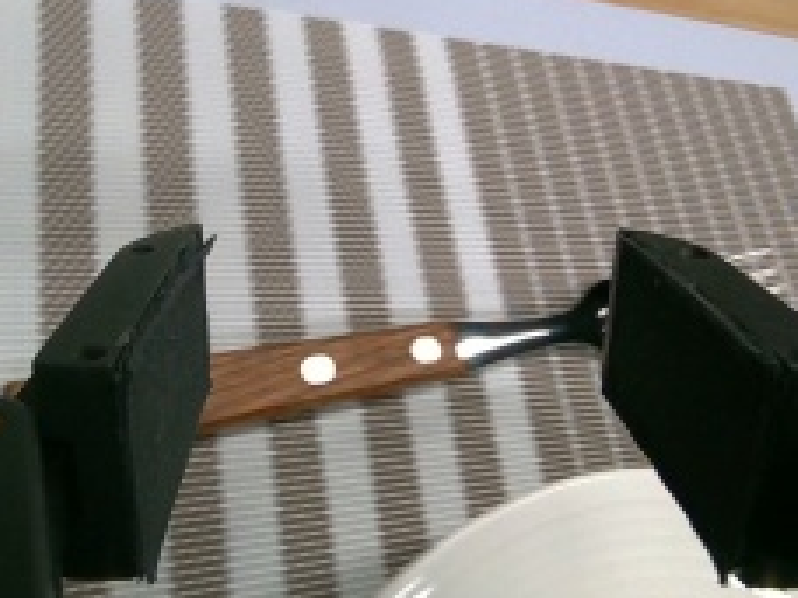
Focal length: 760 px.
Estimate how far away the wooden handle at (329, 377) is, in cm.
15.5
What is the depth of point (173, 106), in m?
0.181
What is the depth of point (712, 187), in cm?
24.6
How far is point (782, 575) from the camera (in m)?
0.075
